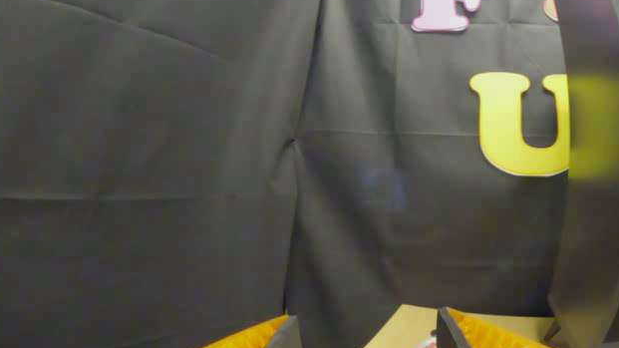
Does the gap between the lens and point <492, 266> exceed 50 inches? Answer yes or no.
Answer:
no
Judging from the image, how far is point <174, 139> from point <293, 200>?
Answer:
44.2 centimetres
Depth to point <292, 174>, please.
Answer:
99.1 centimetres
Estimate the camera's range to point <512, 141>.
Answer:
71.9 centimetres
